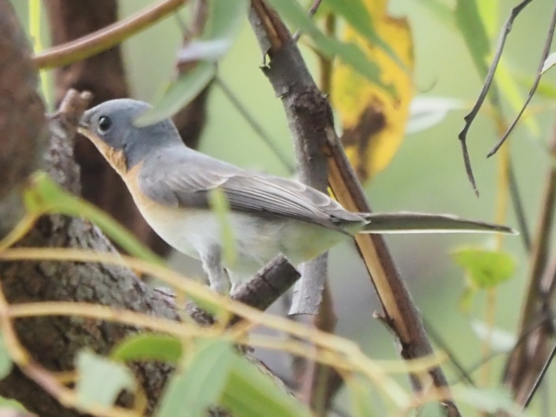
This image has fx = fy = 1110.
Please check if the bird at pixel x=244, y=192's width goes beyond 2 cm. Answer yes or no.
Yes.
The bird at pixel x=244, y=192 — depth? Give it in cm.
35.4 cm.
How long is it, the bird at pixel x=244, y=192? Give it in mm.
143 mm.
